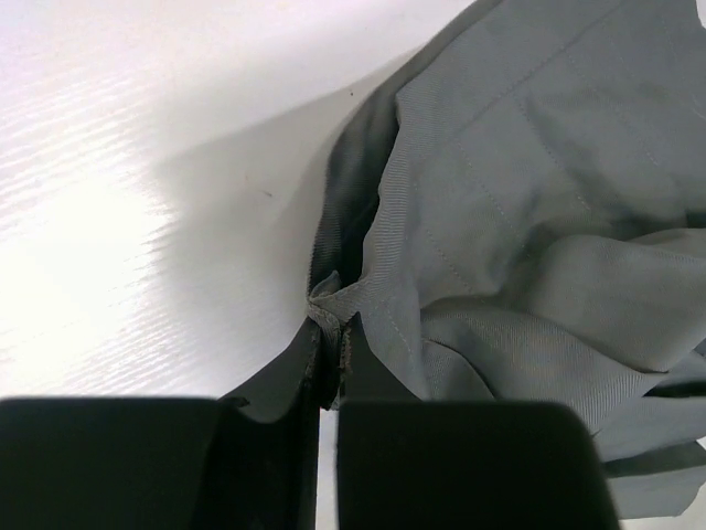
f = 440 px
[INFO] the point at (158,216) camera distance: 7.6 inches
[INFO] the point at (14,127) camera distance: 6.7 inches
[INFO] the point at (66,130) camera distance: 6.9 inches
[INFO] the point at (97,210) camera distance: 7.2 inches
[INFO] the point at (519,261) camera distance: 8.6 inches
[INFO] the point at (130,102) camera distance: 7.1 inches
